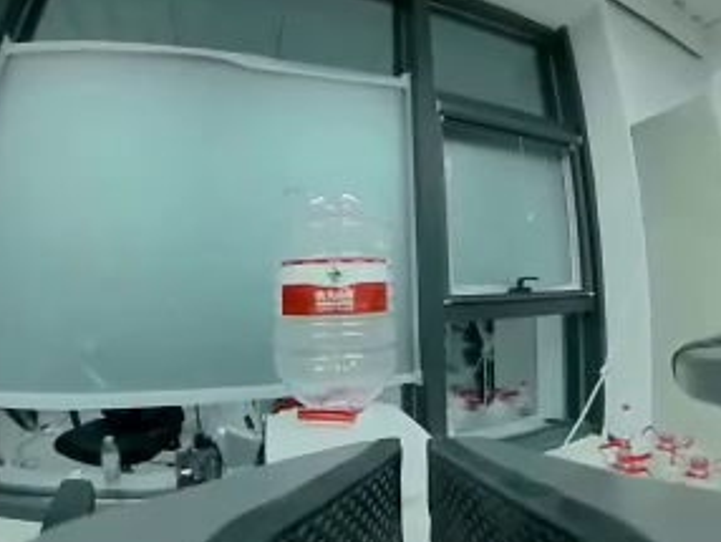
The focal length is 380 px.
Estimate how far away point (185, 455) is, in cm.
118.7
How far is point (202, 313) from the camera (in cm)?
111.6
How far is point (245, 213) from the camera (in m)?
1.199
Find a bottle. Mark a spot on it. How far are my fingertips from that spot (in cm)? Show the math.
Where the fingertips would meet: at (431, 429), depth ≈ 11.0 cm
Bottle: at (336, 334), depth ≈ 64.7 cm
Ahead = object depth − fingertip depth = 64.7 − 11.0 = 53.7 cm
Right of the fingertips ≈ -12.8 cm
Down from the fingertips ≈ 8.4 cm
Distance = √(ahead² + right² + down²) = √(53.7² + (-12.8)² + 8.4²) = 55.8 cm
